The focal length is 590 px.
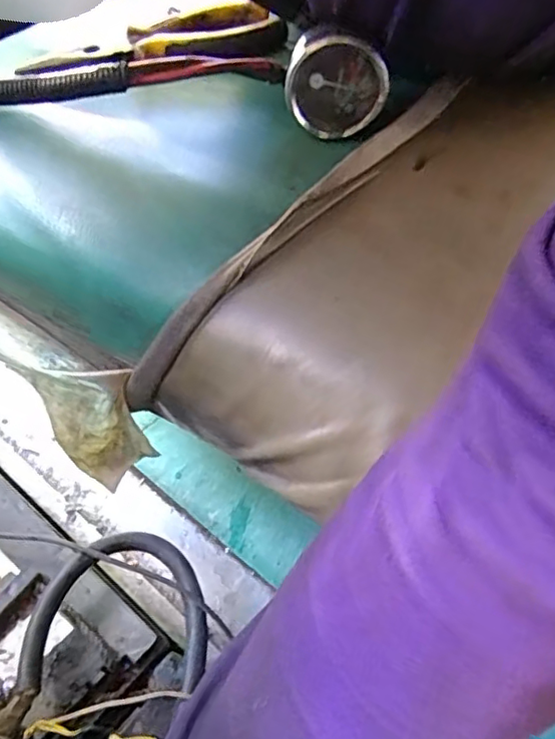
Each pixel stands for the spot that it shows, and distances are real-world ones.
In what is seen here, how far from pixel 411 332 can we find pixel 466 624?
13.3 centimetres

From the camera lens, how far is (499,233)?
0.285 m

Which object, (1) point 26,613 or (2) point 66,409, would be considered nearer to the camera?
(2) point 66,409

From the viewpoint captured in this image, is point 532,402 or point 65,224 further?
point 65,224

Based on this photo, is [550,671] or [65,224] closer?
[550,671]

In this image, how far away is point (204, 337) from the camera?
0.273 metres

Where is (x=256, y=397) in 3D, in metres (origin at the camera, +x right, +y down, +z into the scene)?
(-0.009, 0.012, 0.268)

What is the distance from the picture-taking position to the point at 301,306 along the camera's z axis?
0.869ft

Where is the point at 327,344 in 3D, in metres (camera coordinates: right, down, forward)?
(0.022, -0.011, 0.258)

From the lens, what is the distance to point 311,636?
0.650 feet

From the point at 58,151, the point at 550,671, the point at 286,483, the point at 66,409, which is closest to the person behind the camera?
the point at 550,671

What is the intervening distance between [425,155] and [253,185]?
94mm

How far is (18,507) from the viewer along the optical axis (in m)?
0.494

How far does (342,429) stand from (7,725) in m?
0.294

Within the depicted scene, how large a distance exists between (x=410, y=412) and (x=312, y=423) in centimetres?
4.2

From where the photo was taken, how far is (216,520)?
22.28 inches

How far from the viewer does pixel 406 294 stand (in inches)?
10.58

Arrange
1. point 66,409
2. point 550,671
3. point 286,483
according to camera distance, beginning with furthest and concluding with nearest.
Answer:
point 66,409 → point 286,483 → point 550,671

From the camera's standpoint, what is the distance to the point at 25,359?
330mm

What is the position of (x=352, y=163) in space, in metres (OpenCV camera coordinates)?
(0.039, -0.107, 0.309)

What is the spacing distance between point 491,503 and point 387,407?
0.311ft

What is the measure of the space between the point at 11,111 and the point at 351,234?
0.205 m

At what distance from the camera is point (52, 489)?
580 millimetres
